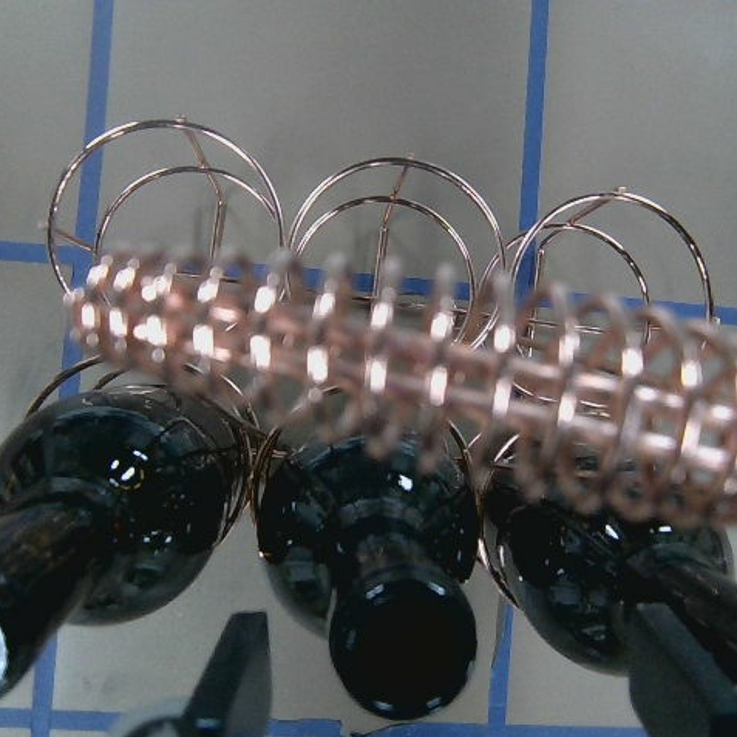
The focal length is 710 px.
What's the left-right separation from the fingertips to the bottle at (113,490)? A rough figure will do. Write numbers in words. Eight centimetres left
